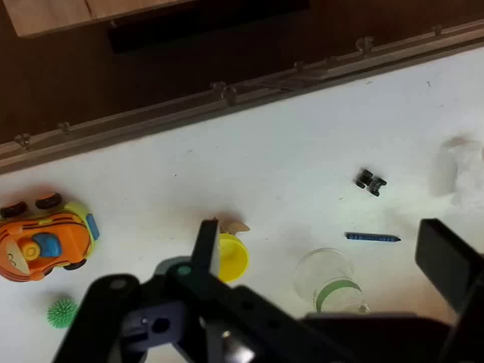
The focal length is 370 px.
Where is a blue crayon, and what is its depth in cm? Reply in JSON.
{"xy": [352, 235], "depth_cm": 53.3}
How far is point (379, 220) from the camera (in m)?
0.535
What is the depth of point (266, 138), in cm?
47.8
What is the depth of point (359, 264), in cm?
55.2
